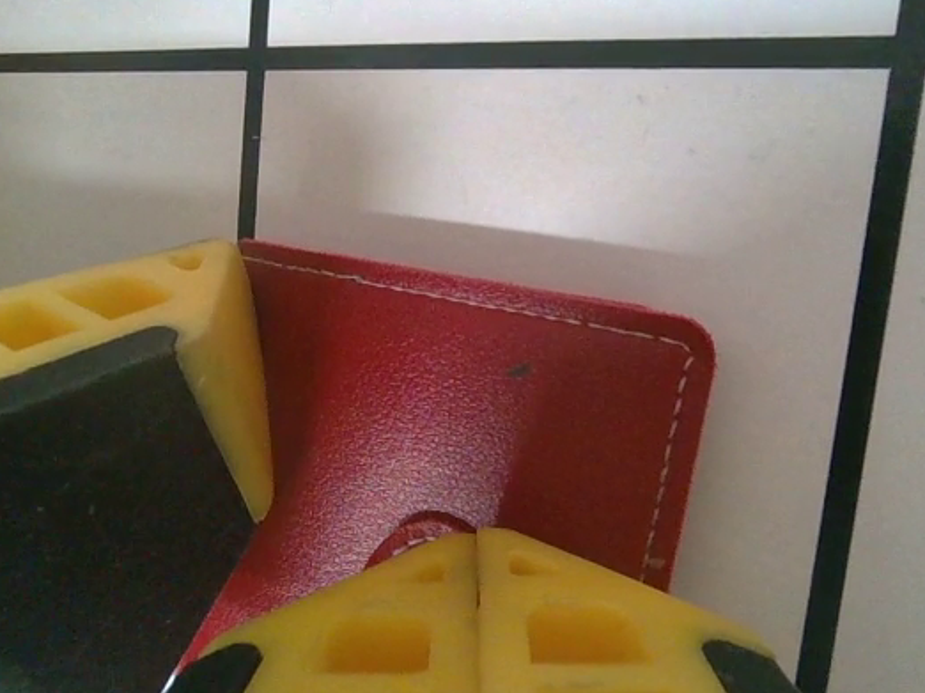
Q1. Quick one: lateral offset from the jaws to the holder at 498,396?
A1. 3 mm to the right.

Q2. What's the along-axis gap between the gripper tips and the holder at 498,396?
A2. 14 mm.

